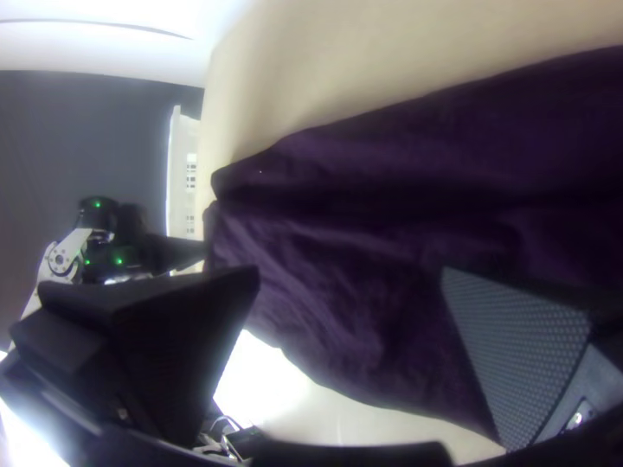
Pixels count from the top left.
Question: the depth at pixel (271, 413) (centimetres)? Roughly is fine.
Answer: around 35 centimetres

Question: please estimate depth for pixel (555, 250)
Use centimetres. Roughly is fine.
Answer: around 8 centimetres

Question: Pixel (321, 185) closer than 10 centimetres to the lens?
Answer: no

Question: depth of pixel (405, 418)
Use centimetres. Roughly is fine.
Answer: around 17 centimetres

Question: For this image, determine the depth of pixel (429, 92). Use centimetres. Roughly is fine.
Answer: around 15 centimetres

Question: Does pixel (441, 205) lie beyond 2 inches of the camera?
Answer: yes

